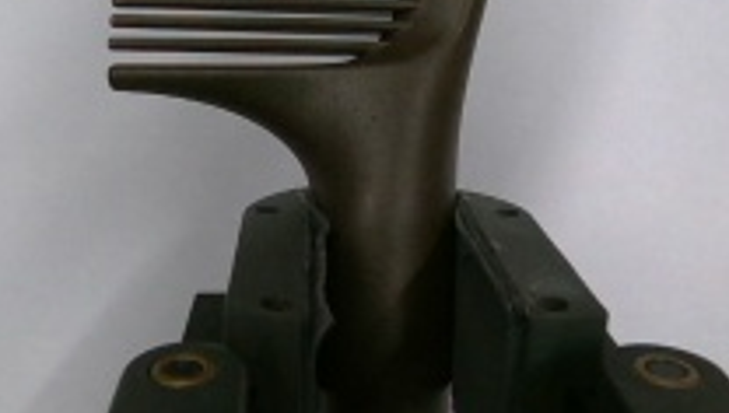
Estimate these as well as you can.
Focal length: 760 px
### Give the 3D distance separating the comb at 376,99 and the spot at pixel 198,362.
Around 38 mm

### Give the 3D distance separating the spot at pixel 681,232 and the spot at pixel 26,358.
Around 129 mm

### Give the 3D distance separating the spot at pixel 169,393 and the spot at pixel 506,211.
Around 52 mm

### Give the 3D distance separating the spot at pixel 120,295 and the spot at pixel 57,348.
Around 15 mm

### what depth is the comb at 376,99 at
Around 92 mm

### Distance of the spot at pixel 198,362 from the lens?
Around 72 mm

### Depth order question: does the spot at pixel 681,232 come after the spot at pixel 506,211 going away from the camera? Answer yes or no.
Yes

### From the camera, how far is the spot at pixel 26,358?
Around 139 mm

